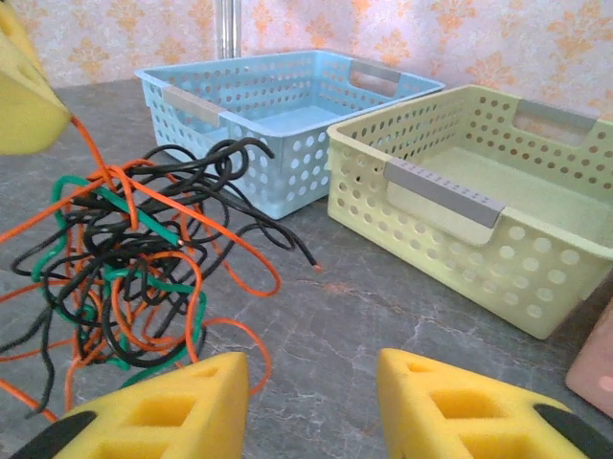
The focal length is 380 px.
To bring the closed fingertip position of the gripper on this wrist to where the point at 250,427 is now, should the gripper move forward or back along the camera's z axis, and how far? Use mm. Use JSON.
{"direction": "forward", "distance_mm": 90}

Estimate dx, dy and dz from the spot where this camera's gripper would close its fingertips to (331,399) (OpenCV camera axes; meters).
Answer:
(0.011, 0.057, 0.105)

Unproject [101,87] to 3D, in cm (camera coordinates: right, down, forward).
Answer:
(-32.2, -21.4, 57.0)

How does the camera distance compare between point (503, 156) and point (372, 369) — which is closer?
point (372, 369)

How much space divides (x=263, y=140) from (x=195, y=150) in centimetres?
11.1

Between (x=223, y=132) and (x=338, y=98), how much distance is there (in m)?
0.29

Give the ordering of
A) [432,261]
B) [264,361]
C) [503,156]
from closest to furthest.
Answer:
[264,361]
[432,261]
[503,156]

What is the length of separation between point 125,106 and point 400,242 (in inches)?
17.12

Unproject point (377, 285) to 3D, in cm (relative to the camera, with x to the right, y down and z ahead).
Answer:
(4.9, 4.3, 27.4)

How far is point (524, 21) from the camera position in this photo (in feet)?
1.37

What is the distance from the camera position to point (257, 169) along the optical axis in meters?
0.31

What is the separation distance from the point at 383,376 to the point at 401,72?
0.47 m

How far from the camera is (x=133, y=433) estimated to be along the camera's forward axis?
59 millimetres

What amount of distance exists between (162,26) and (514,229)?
66.9 cm

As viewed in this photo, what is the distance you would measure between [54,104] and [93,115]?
46.1 cm

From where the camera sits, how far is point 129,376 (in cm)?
19.8

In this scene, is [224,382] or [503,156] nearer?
[224,382]

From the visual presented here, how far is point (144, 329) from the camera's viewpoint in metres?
0.21

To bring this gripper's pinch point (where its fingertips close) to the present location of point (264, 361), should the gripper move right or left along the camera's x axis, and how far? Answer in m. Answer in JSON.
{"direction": "left", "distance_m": 0.026}

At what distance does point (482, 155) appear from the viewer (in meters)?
0.48

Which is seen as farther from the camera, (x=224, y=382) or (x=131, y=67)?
(x=131, y=67)

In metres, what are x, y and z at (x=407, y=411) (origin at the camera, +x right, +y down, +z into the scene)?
(0.018, 0.034, 0.069)

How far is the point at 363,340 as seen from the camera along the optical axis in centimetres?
23.2

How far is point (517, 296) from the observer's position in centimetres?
24.0

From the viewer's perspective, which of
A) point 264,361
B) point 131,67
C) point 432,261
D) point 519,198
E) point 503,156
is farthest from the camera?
point 131,67

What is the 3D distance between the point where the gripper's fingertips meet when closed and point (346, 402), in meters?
0.12

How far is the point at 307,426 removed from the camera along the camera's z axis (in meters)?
0.19
